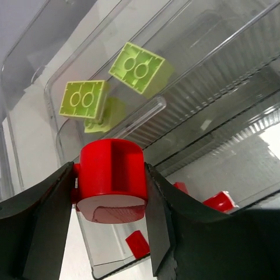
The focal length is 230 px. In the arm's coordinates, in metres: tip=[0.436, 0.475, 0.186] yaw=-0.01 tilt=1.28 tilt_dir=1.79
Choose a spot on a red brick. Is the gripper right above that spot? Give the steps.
Red brick: pixel (111, 166)
Spot straight below the gripper: (110, 168)
Gap right in the picture ≈ 0.019 m
Gap up in the picture ≈ -0.005 m
Picture right, in the arm's axes = (cos(yaw), sin(yaw)) = (cos(-0.01), sin(-0.01)) = (1.000, -0.010)
Picture up, in the arm's axes = (-sin(yaw), cos(yaw)) = (0.010, 1.000)
Move = gap right · picture right + gap up · picture up = 0.019 · (1.000, -0.010) + (-0.005) · (0.010, 1.000) = (0.019, -0.005) m
Target = tip + move = (0.436, 0.475) + (0.019, -0.005) = (0.455, 0.470) m
Length of the move = √(0.019² + (-0.005)²) = 0.01965 m
Lined up (within 0.02 m)? 0.01965 < 0.02, so yes
